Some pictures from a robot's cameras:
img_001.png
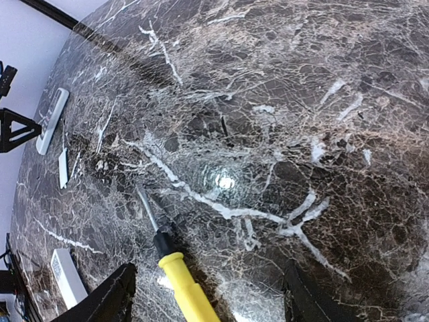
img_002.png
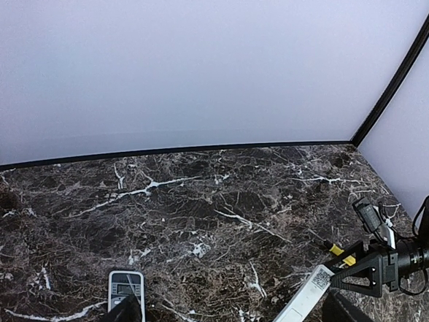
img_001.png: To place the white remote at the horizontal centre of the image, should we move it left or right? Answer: right
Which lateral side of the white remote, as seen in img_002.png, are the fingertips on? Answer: left
